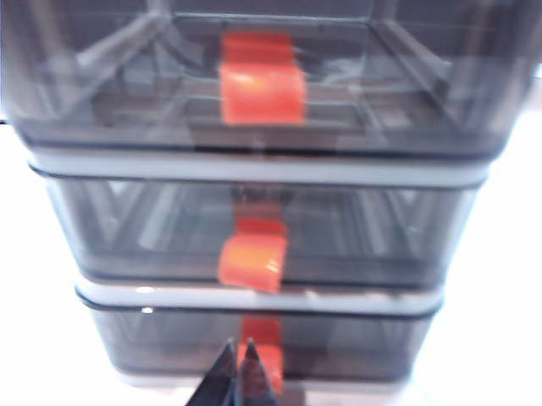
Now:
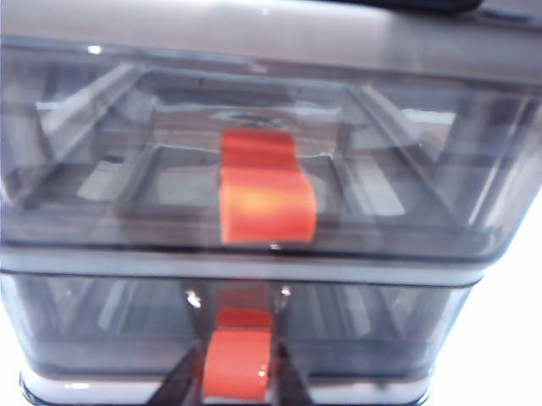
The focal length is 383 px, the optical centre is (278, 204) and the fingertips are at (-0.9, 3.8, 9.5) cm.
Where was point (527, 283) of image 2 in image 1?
out of view
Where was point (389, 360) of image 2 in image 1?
[402, 273]
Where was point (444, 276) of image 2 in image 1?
[446, 175]
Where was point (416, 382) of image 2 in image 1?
[428, 294]
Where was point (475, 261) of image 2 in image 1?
[476, 159]
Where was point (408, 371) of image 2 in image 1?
[420, 282]
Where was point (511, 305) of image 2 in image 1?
out of view
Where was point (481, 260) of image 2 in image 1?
[482, 158]
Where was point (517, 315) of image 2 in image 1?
out of view
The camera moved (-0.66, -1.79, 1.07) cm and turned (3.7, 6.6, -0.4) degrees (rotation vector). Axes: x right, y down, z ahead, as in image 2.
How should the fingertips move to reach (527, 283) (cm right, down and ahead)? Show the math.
In image 1: out of view, so can't triangulate
Depth: about 25.4 cm
Right of the camera = (x - centre x) * depth / focal length = (527 - 278) * 25.4 / 383 = 16.5 cm
Down from the camera = (y - centre y) * depth / focal length = (283 - 204) * 25.4 / 383 = 5.2 cm
From the fingertips = (right, down, depth) - fingertips = (16.5, 5.2, 25.4) - (-0.9, 3.8, 9.5) = (17.4, 1.4, 15.9) cm
Between the fingers? no
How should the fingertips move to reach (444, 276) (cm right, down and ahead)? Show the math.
In image 1: (446, 175)
Lens distortion: small
Without the rotation = (446, 175) rotated by (-3.7, -6.6, 0.4) degrees = (395, 201)
Parallax in y = 201 - 276 = -75 px
Pixels from centre = 201 - 204 = -3 px
Depth = (focal length * move down - pixels from centre * move ahead) / parallax = (383 * (-1.79) - (-3) * 1.07) / (-75) = (-685.57 - (-3.21)) / (-75) = -682.36 / (-75) = 9.1 cm
Right of the camera = (x - centre x) * depth / focal length = (444 - 278) * 9.1 / 383 = 3.9 cm
Down from the camera = (y - centre y) * depth / focal length = (276 - 204) * 9.1 / 383 = 1.7 cm
From the fingertips = (right, down, depth) - fingertips = (3.9, 1.7, 9.1) - (-0.9, 3.8, 9.5) = (4.8, -2.1, -0.4) cm
Between the fingers? no
